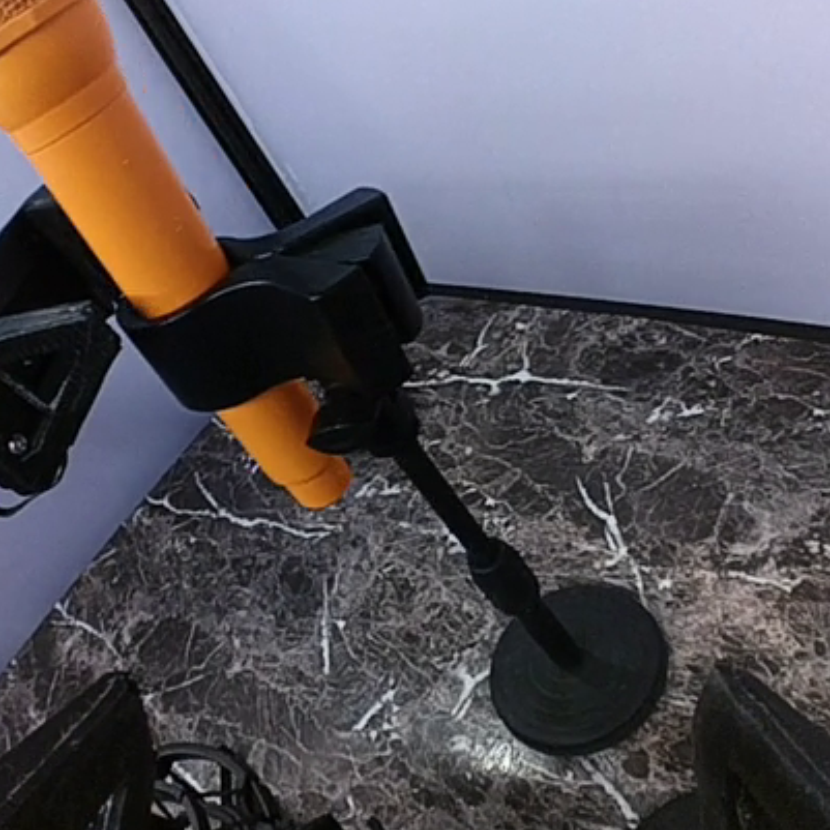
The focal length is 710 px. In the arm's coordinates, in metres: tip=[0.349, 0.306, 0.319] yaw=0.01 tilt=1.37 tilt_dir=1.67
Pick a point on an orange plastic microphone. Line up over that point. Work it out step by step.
Orange plastic microphone: pixel (15, 21)
Where the gripper would land: below the picture
Gap right in the picture ≈ -0.054 m
Gap up in the picture ≈ 0.113 m
Picture right, in the arm's axes = (cos(yaw), sin(yaw)) = (cos(0.01), sin(0.01)) = (1.000, 0.010)
Picture up, in the arm's axes = (-sin(yaw), cos(yaw)) = (-0.010, 1.000)
Move = gap right × picture right + gap up × picture up = -0.054 × (1.000, 0.010) + 0.113 × (-0.010, 1.000) = (-0.055, 0.112) m
Target = tip + move = (0.349, 0.306) + (-0.055, 0.112) = (0.294, 0.418) m
Distance to move = √((-0.055)² + 0.112²) = 0.125 m
Lined up before the move (within 0.02 m)? 0.125 ≥ 0.02, so no
